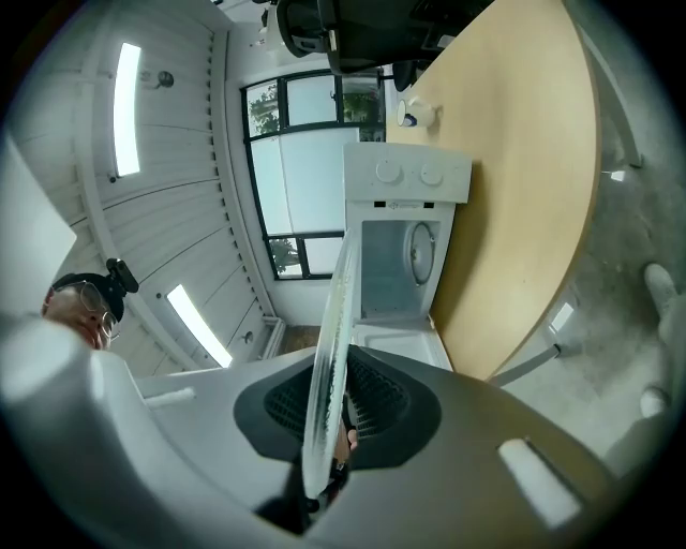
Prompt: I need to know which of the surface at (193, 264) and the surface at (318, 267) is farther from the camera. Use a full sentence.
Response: Of the surface at (193, 264) and the surface at (318, 267), the one farther from the camera is the surface at (318, 267).

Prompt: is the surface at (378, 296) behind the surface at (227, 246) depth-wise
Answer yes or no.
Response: no

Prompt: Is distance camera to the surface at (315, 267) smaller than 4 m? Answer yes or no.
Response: yes

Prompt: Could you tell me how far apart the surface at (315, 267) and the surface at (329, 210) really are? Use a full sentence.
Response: The direct distance between the surface at (315, 267) and the surface at (329, 210) works out to 1.06 m.

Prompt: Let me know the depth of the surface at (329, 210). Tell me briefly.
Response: The surface at (329, 210) is at a depth of 2.44 m.

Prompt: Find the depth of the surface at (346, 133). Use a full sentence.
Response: The distance from the camera to the surface at (346, 133) is 1.88 m.

